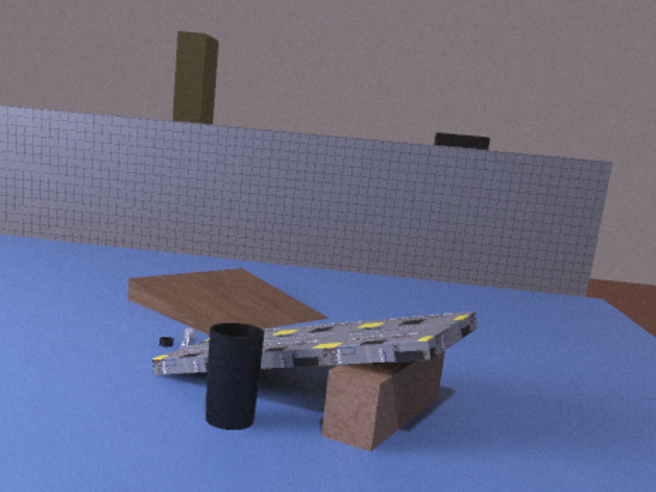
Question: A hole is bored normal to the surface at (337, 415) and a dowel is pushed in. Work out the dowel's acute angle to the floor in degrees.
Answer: 0°.

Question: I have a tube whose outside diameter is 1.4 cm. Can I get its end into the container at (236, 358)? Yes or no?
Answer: Yes.

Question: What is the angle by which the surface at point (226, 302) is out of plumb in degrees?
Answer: 81°.

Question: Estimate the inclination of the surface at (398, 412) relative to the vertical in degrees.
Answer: 0°.

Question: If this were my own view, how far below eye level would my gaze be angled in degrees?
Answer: 10°.

